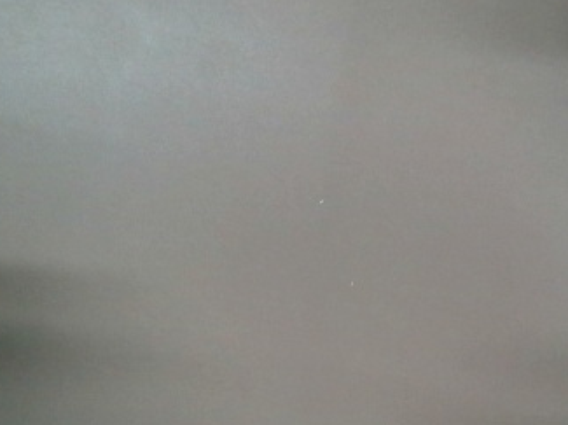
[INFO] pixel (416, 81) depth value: 56.8 centimetres
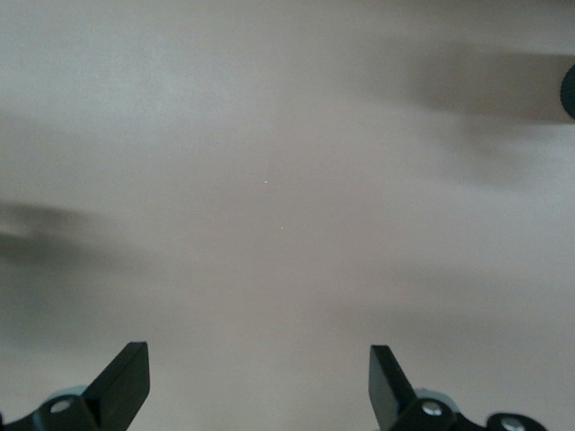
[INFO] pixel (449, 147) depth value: 56.7 centimetres
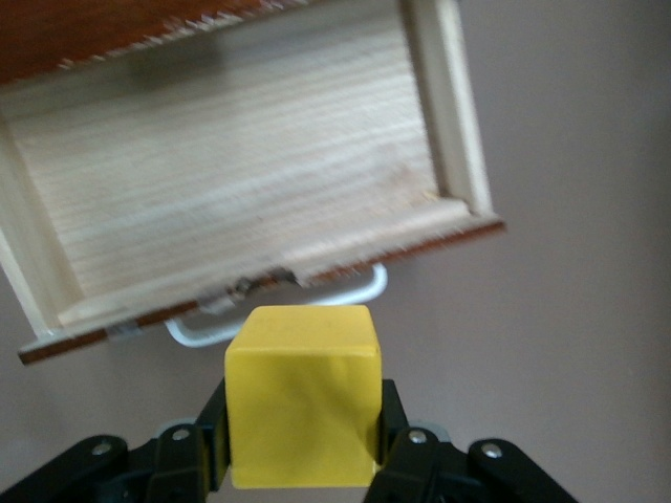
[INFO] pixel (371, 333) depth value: 14.3 centimetres
